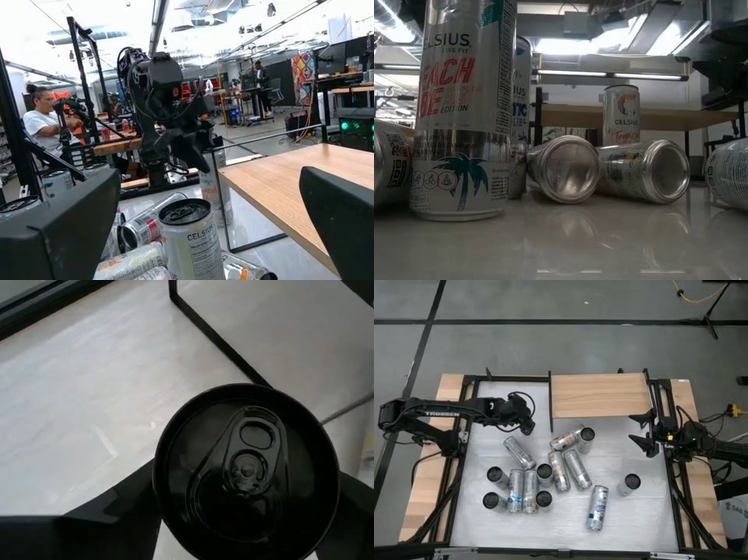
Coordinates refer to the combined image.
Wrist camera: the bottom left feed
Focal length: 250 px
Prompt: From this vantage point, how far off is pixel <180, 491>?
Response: Roughly 7.8 cm.

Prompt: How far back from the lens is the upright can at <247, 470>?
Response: Roughly 7.5 cm.

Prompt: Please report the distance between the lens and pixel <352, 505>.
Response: Roughly 6.1 cm.

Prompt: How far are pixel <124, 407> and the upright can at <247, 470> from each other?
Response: Roughly 19.4 cm.

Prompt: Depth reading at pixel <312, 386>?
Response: Roughly 25.3 cm.

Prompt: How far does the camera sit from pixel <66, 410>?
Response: Roughly 25.0 cm.

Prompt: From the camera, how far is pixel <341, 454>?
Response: Roughly 23.2 cm.

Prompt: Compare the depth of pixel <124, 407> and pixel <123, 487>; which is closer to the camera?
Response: Pixel <123, 487>.

